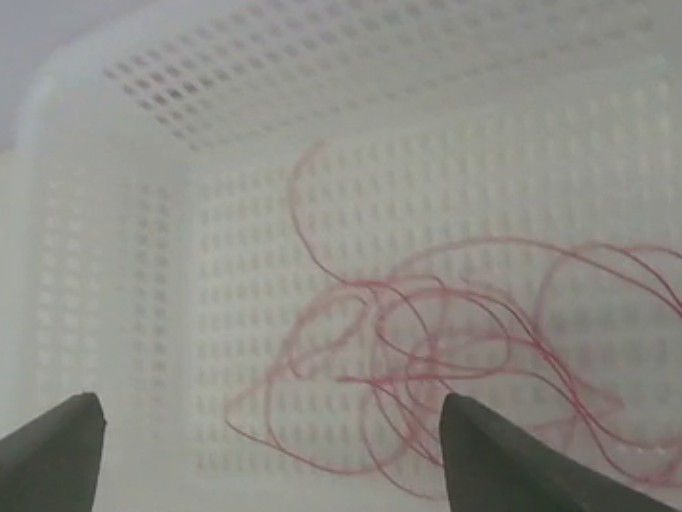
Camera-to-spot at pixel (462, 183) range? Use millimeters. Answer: roughly 375 millimetres
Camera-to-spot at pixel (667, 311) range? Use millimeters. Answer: roughly 316 millimetres
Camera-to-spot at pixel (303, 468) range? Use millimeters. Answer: roughly 380 millimetres
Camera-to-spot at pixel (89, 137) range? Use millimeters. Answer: roughly 408 millimetres
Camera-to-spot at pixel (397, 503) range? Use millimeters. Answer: roughly 354 millimetres
